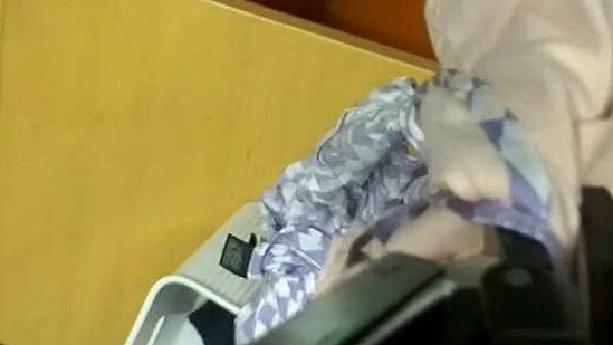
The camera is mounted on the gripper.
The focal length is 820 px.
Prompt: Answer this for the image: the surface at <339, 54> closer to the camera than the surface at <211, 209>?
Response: Yep.

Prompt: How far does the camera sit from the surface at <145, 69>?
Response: ~76.9 cm.

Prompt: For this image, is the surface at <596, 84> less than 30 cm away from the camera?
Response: Yep.

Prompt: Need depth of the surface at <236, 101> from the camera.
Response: ~74.9 cm.

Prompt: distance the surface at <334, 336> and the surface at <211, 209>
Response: ~70.1 cm.

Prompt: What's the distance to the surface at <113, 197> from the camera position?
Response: ~84.0 cm.

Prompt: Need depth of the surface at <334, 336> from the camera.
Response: ~11.2 cm.

